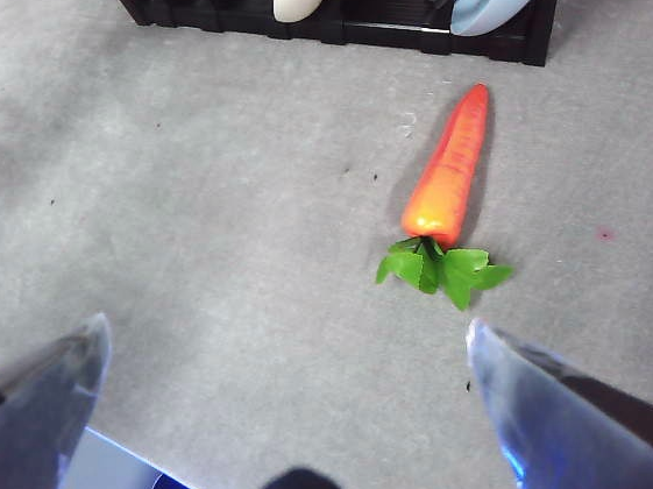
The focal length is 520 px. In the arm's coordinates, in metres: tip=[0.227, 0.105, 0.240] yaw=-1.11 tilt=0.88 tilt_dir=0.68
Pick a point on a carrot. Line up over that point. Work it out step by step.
Carrot: pixel (449, 170)
Spot straight below the gripper: (379, 440)
Error right in the picture ≈ 0.063 m
Error up in the picture ≈ 0.168 m
Picture right, in the arm's axes = (cos(yaw), sin(yaw)) = (cos(-1.11), sin(-1.11)) = (0.445, -0.896)
Picture up, in the arm's axes = (-sin(yaw), cos(yaw)) = (0.896, 0.445)
Move = error right × picture right + error up × picture up = 0.063 × (0.445, -0.896) + 0.168 × (0.896, 0.445) = (0.179, 0.018) m
New position = tip + move = (0.227, 0.105) + (0.179, 0.018) = (0.406, 0.123) m
Distance to move = √(0.179² + 0.018²) = 0.180 m
Lined up before the move (within 0.02 m)? 0.180 ≥ 0.02, so no
